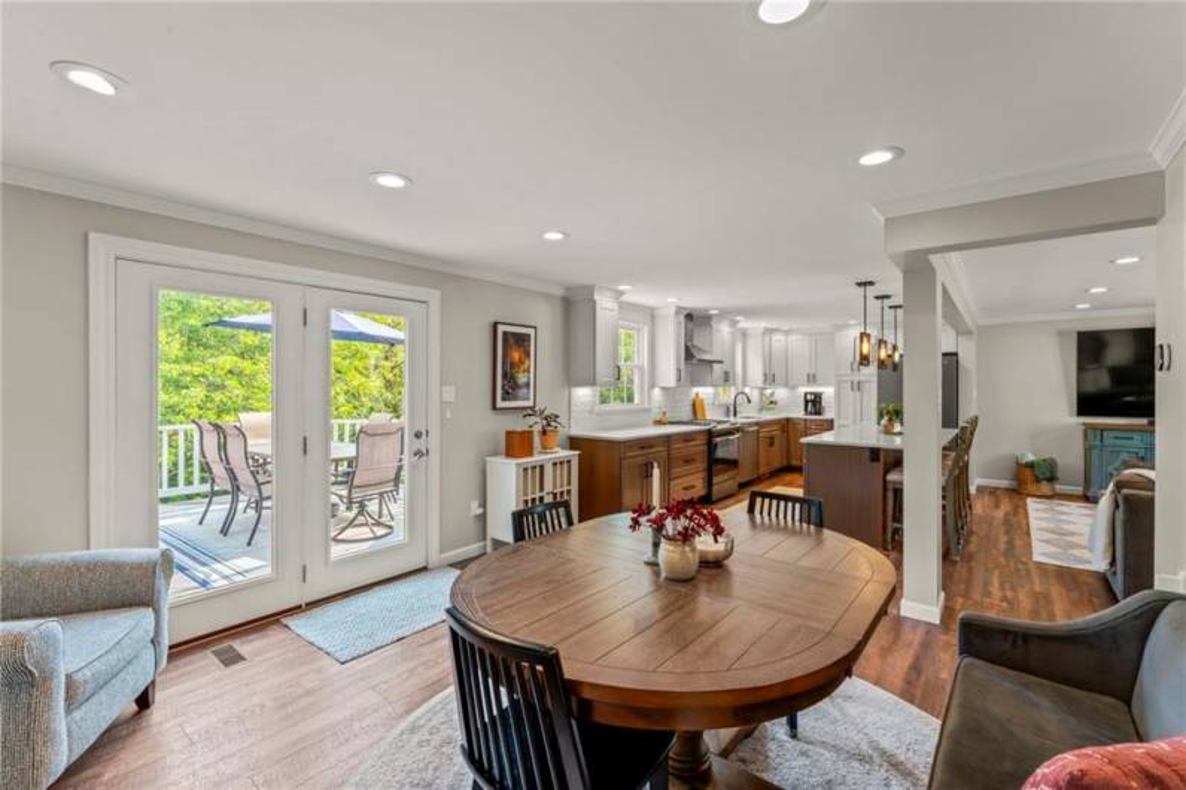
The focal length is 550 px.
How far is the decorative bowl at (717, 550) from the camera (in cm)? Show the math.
Endpoints: (696, 548), (734, 548)
True size ≈ 13.4 cm
Size in the image = 734 - 696 = 38 px
Distance = focal length · true size / size in the image = 550 · 13.4 / 38 = 193.9 cm
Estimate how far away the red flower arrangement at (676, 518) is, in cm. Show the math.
Endpoints: (628, 526), (724, 526)
True size ≈ 32.4 cm
Size in the image = 724 - 628 = 96 px
Distance = focal length · true size / size in the image = 550 · 32.4 / 96 = 185.6 cm
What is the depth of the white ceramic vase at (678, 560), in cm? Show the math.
Endpoints: (678, 540), (678, 581)
True size ≈ 13.5 cm
Size in the image = 581 - 540 = 41 px
Distance = focal length · true size / size in the image = 550 · 13.5 / 41 = 181.1 cm
